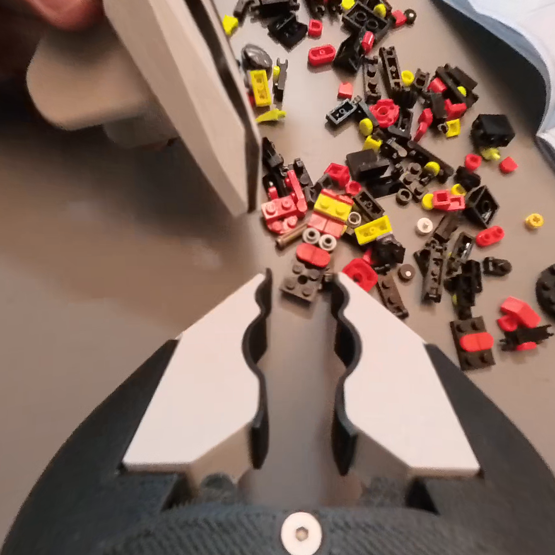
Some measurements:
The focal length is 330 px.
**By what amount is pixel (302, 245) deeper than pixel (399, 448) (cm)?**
Pixel (302, 245) sits 9.7cm further back.

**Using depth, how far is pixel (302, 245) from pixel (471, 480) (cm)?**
Straight line: 11.7cm.

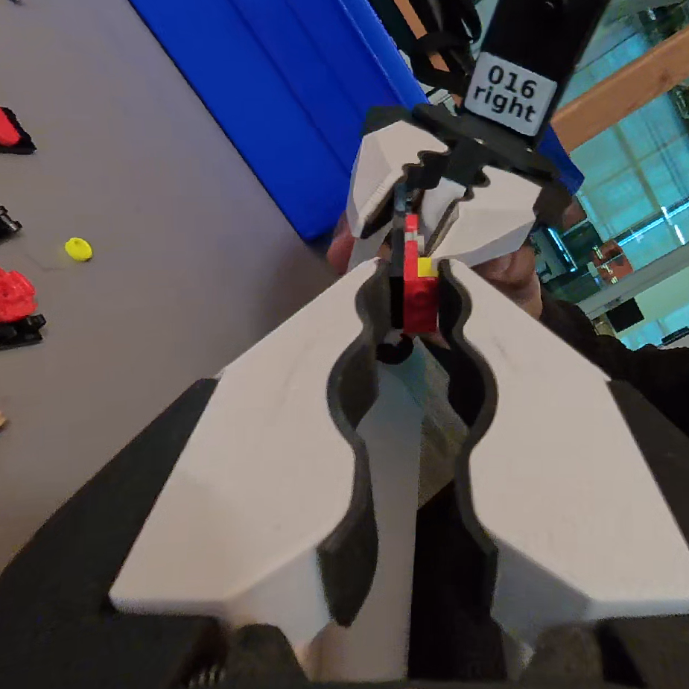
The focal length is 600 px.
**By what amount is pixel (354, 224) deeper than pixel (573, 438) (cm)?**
Pixel (354, 224) sits 9.4cm further back.

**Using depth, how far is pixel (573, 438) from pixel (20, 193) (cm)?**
Straight line: 19.3cm.

